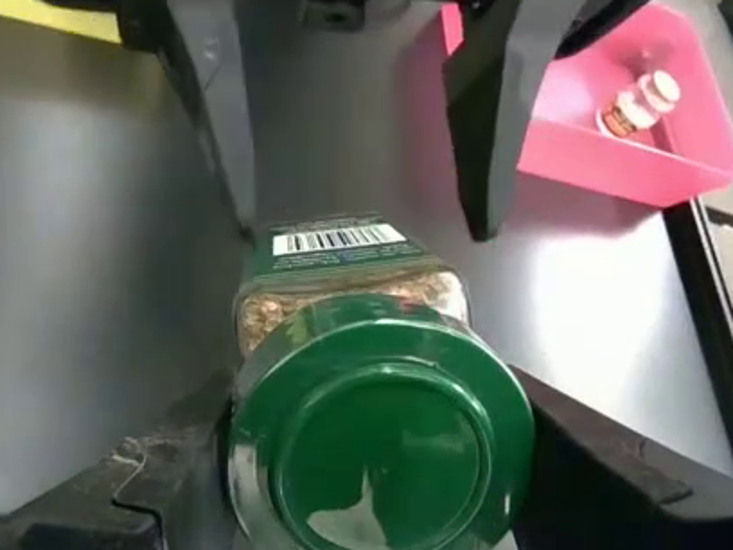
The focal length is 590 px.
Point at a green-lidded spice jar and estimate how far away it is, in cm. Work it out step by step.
Location: (383, 423)
Opposite edges: (237, 398), (531, 417)
Size in the image = sqrt((531 - 237)^2 + (417 - 398)^2) = 295 px
Real size ≈ 4.1 cm
Distance from the camera = focal length * real size / size in the image = 590 * 4.1 / 295 = 8.2 cm
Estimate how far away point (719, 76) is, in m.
2.60
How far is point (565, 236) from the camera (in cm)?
46.8
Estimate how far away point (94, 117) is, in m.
0.34
